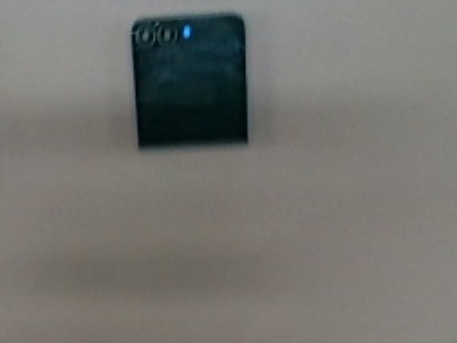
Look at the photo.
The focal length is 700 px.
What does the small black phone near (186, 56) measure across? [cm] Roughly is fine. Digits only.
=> 7
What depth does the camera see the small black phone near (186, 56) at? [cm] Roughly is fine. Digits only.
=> 44
